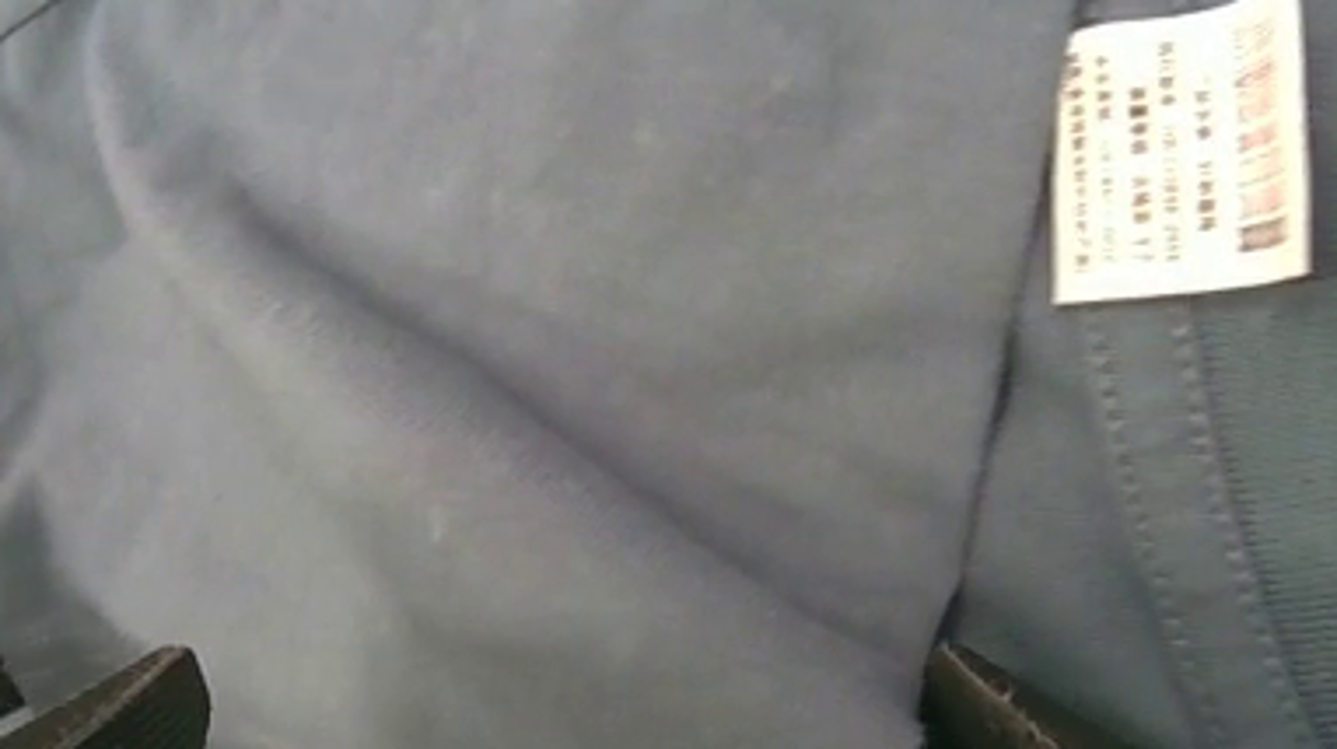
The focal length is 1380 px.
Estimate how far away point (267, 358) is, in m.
0.196
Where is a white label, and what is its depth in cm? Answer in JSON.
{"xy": [1181, 141], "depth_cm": 13.1}
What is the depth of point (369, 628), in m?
0.188
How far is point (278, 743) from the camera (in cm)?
21.5
